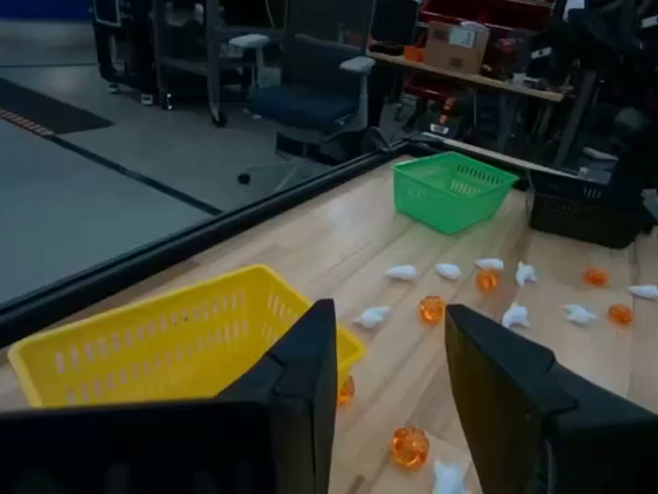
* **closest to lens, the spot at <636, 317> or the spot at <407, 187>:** spot at <636, 317>
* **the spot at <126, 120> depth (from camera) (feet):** 11.1
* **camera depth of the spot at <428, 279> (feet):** 1.4
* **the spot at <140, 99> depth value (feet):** 12.8
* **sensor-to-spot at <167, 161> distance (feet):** 9.2
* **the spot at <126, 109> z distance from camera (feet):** 11.9
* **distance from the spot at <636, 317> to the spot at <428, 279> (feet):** 0.7
